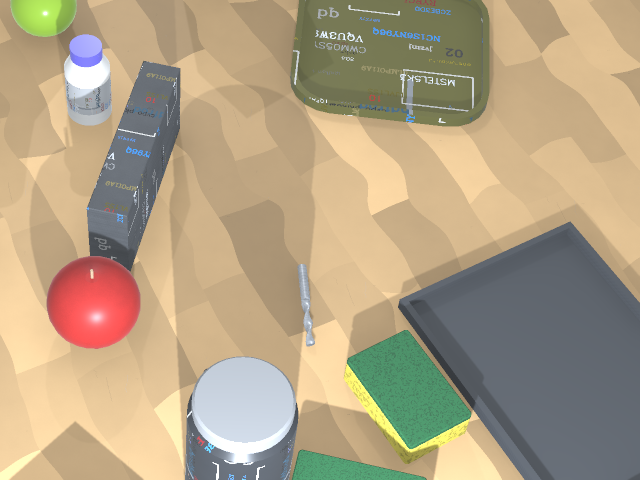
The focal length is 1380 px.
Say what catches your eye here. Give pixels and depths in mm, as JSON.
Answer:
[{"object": "sponge", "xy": [406, 396], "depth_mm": 1149}]

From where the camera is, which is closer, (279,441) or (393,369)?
(279,441)

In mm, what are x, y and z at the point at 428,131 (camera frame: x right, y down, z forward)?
(108, -108, 1374)

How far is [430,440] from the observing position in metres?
1.135

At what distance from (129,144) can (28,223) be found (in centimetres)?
12.8

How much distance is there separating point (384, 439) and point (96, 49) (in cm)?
44.9

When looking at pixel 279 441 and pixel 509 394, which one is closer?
pixel 279 441

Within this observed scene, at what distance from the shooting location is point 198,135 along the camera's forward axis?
134.4cm

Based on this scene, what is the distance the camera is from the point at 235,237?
1.273 meters

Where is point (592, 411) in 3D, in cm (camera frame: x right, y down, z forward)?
(23.5, 14.8, 119.1)

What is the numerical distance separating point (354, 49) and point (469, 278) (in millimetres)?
303

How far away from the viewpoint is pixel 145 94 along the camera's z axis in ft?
4.115

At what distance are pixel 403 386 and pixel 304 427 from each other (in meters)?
0.090

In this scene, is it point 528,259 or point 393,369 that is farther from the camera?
point 528,259

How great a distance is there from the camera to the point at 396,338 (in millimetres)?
1183

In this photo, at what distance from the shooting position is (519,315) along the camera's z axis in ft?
4.086

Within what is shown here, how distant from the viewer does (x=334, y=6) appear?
146.6 cm

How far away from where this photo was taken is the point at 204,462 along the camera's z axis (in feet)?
3.352
